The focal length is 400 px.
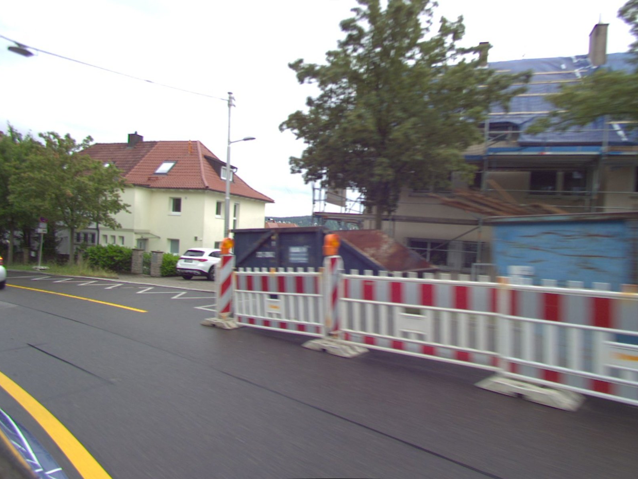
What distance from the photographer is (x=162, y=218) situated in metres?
27.4

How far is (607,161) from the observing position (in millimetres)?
11593

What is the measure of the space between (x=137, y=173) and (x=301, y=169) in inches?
884

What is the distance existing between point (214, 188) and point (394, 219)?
15723 mm

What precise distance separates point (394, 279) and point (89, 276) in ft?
62.0

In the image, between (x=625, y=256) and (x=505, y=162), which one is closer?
(x=625, y=256)

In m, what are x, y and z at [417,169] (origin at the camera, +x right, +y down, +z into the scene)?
(2.78, -1.91, 11.12)

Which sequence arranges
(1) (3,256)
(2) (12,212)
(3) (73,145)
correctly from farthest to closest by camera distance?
(2) (12,212) > (3) (73,145) > (1) (3,256)

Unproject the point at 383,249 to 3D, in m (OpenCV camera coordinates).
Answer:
(1.34, 0.19, 8.14)

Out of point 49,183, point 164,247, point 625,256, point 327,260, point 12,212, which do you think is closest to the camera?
point 625,256

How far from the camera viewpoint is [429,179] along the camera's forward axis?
11017mm

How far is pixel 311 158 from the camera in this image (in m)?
11.3

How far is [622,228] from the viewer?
367 centimetres

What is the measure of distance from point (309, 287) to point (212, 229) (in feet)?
73.7

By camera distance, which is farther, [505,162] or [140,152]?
[140,152]

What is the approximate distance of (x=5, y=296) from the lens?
11.6 m

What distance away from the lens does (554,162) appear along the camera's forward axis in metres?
12.4

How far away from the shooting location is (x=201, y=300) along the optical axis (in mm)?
10673

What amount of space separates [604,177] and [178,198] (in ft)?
78.4

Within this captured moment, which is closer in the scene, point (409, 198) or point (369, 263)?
point (369, 263)

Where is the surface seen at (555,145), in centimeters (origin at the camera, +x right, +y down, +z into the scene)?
(673, -259, 1103)

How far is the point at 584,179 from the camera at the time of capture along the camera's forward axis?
41.2 feet

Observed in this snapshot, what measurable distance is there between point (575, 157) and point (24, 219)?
28.2 metres
